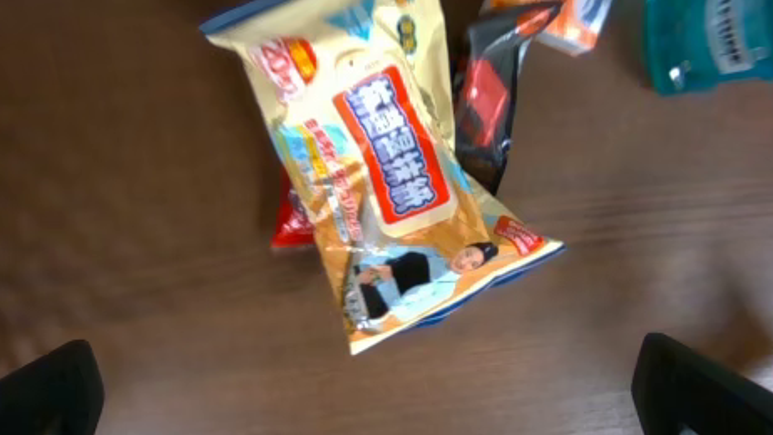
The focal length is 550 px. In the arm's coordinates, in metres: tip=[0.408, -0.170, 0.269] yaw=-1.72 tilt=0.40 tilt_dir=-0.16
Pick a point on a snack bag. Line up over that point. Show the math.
Snack bag: pixel (338, 39)
Where the gripper would land: (367, 214)
Offset right in the image ≈ -0.017 m
Offset up in the image ≈ 0.097 m
Image right, in the arm's axes = (cos(yaw), sin(yaw)) = (cos(-1.72), sin(-1.72)) = (-0.149, -0.989)
Image up, in the arm's axes = (-sin(yaw), cos(yaw)) = (0.989, -0.149)
Move = offset right * image right + offset up * image up = -0.017 * (-0.149, -0.989) + 0.097 * (0.989, -0.149) = (0.098, 0.002) m
Target = tip + move = (0.408, -0.170) + (0.098, 0.002) = (0.506, -0.168) m
Length of the move = sqrt(0.098^2 + 0.002^2) = 0.098 m
Already lined up (within 0.02 m)? 0.098 >= 0.02, so no
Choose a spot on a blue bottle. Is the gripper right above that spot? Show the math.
Blue bottle: pixel (762, 15)
Where the gripper would land: (367, 214)
Offset right in the image ≈ 0.192 m
Offset up in the image ≈ 0.105 m
Image right, in the arm's axes = (cos(yaw), sin(yaw)) = (cos(-1.72), sin(-1.72)) = (-0.149, -0.989)
Image up, in the arm's axes = (-sin(yaw), cos(yaw)) = (0.989, -0.149)
Move = offset right * image right + offset up * image up = 0.192 * (-0.149, -0.989) + 0.105 * (0.989, -0.149) = (0.075, -0.206) m
Target = tip + move = (0.408, -0.170) + (0.075, -0.206) = (0.483, -0.376) m
Length of the move = sqrt(0.075^2 + (-0.206)^2) = 0.219 m
Lined up (within 0.02 m)? 0.219 >= 0.02, so no
